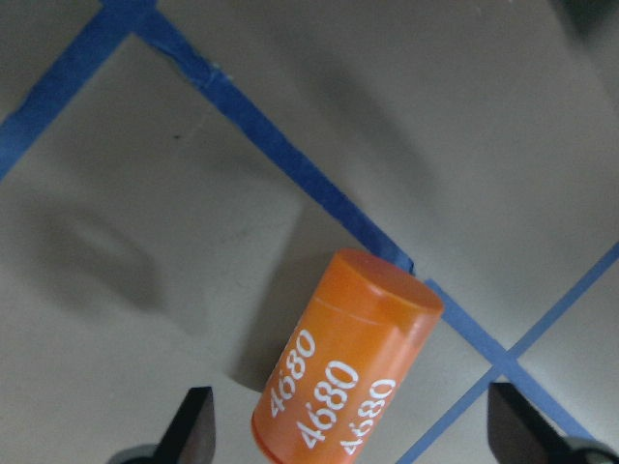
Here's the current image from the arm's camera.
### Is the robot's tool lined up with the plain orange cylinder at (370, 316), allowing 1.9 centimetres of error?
nope

